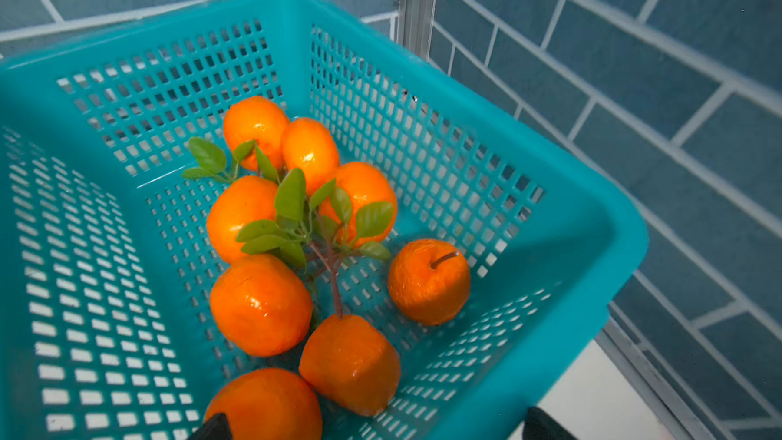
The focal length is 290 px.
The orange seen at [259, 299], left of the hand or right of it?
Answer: left
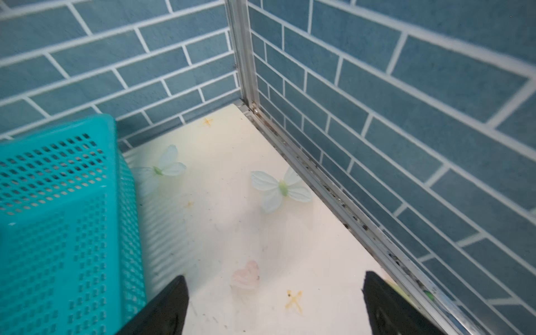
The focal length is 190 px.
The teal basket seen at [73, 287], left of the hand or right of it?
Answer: left
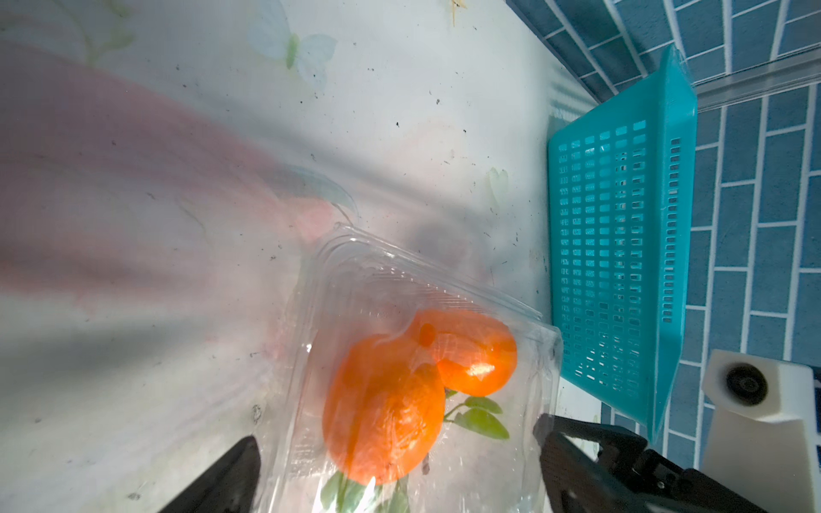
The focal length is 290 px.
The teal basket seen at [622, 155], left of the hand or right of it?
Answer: right
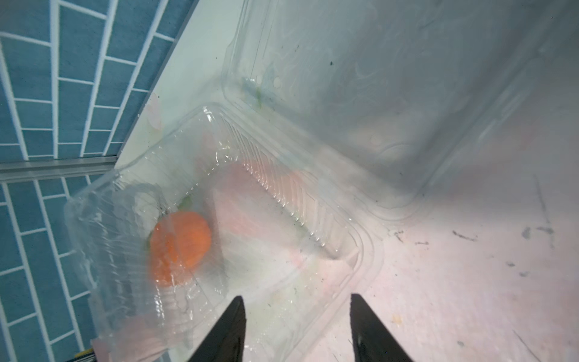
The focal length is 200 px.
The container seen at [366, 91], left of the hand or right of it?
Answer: right
